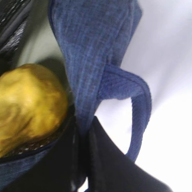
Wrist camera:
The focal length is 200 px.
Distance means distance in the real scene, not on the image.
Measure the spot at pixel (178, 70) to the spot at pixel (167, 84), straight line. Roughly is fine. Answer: 22 mm.
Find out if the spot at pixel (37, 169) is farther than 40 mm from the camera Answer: Yes.
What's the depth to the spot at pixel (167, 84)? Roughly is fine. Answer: 259 mm.
